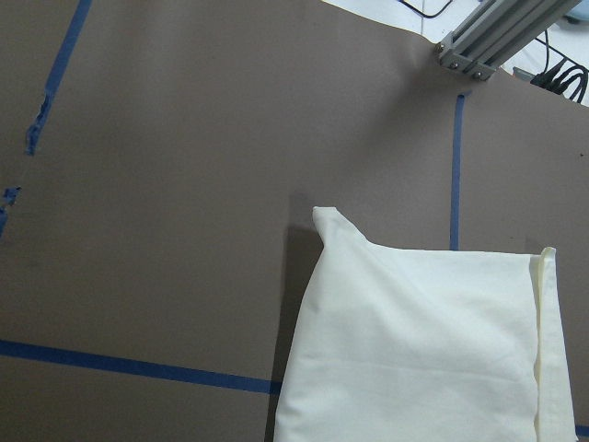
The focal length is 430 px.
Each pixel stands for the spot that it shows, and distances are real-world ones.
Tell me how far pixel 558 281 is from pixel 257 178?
0.351 metres

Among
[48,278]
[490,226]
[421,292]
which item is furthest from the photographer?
[490,226]

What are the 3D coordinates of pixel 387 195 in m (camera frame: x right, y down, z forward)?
(0.094, -0.028, 0.431)

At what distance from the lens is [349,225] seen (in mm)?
385

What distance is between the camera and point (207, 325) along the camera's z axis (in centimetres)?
34.4

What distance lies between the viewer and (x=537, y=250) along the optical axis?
0.474 meters

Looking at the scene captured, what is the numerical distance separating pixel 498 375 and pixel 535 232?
0.169m

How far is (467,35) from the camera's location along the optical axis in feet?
1.485

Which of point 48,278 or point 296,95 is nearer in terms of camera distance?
point 48,278

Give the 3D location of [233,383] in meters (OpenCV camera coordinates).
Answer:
(-0.049, 0.126, 0.338)

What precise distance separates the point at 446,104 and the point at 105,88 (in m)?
0.357

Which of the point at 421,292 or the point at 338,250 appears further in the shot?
the point at 421,292

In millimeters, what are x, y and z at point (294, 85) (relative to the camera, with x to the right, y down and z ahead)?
(-1, -139, 431)

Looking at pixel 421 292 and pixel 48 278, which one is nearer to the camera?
pixel 48 278

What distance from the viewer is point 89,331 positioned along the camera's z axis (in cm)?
31.7

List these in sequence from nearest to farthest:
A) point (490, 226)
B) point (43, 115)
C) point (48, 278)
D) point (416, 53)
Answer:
1. point (48, 278)
2. point (43, 115)
3. point (490, 226)
4. point (416, 53)

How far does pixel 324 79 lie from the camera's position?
44.4 centimetres

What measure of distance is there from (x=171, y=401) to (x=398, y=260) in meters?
0.236

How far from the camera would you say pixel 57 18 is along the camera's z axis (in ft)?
1.223

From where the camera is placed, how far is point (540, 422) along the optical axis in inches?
16.11

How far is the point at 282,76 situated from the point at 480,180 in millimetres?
244

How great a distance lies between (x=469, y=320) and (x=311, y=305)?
171 mm

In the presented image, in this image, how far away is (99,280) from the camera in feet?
1.077
